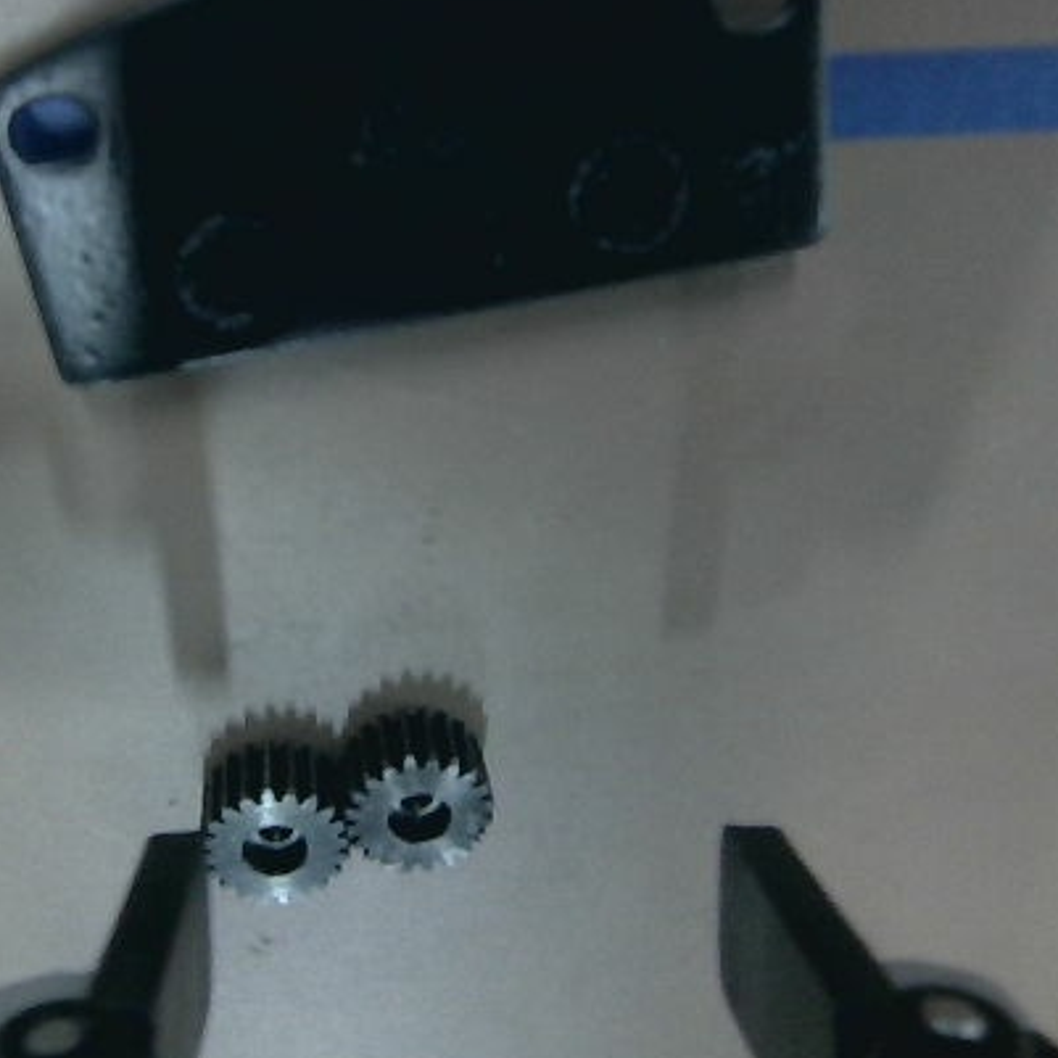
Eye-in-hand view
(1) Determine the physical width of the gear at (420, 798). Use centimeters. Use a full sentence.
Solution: The span of the gear at (420, 798) from edge to edge is 2.0 cm.
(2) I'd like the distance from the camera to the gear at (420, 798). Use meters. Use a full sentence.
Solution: Along the camera's viewing axis, the gear at (420, 798) is 0.176 m out.
